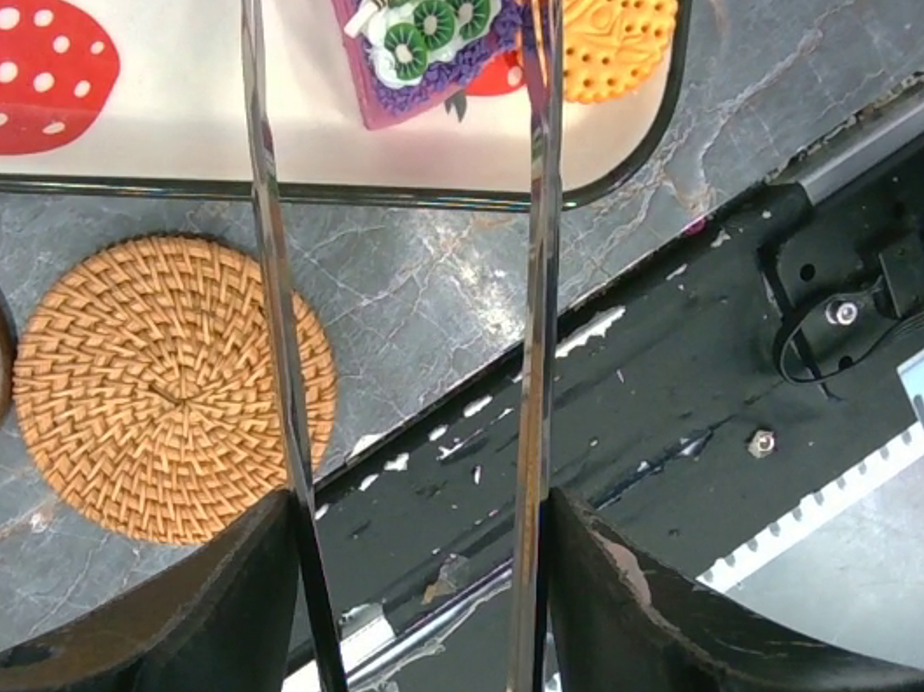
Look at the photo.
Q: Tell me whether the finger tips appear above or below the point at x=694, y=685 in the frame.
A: In the frame, the finger tips are above the point at x=694, y=685.
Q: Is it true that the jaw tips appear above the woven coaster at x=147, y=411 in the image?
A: No.
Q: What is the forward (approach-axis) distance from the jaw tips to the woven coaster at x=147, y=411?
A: The woven coaster at x=147, y=411 is 7.0 centimeters ahead.
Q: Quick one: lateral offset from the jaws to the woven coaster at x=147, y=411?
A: 8.5 centimeters left to line up with the woven coaster at x=147, y=411.
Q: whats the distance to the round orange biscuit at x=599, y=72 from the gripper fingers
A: About 14.8 centimeters.
